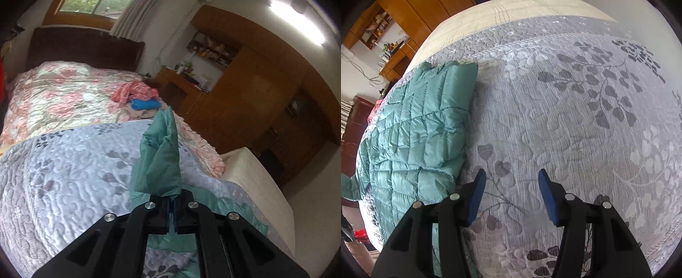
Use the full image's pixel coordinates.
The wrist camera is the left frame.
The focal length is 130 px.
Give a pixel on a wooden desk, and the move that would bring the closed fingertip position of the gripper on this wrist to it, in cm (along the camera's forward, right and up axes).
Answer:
(181, 85), offset (228.4, 22.3, 122.5)

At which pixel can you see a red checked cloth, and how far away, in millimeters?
(136, 91), 1075 millimeters

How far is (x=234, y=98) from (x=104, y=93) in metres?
1.90

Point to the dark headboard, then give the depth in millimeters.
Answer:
(85, 51), 1168 millimeters

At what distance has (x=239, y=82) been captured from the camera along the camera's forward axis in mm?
1741

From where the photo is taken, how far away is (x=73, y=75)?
3.212ft

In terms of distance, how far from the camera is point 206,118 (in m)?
2.28

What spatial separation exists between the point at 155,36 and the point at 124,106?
1.82 m

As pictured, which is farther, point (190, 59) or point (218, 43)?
point (190, 59)

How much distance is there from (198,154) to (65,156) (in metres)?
1.08

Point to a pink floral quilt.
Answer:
[59, 96]

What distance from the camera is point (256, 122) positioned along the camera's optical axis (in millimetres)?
1757

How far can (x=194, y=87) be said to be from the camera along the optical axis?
2.27 meters

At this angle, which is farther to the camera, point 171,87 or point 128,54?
point 171,87

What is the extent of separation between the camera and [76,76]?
1.01 meters

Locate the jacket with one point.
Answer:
(159,158)

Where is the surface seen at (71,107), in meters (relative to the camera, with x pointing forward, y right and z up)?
(0.819, -0.816, 0.307)

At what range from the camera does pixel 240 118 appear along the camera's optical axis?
74.73 inches

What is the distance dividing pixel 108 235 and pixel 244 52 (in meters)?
2.49

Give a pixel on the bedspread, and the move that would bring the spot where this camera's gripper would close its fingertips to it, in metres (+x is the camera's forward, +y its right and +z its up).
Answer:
(63, 171), offset (0.053, -0.203, -0.015)

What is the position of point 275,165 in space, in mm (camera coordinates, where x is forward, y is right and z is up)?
(1319, 1410, -277)

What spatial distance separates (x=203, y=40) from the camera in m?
2.25
